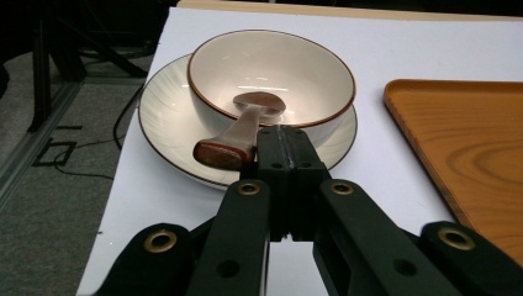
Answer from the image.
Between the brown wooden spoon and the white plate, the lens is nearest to the brown wooden spoon.
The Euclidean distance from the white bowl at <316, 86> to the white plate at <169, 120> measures 12.5cm.
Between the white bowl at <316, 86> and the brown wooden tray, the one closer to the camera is the white bowl.
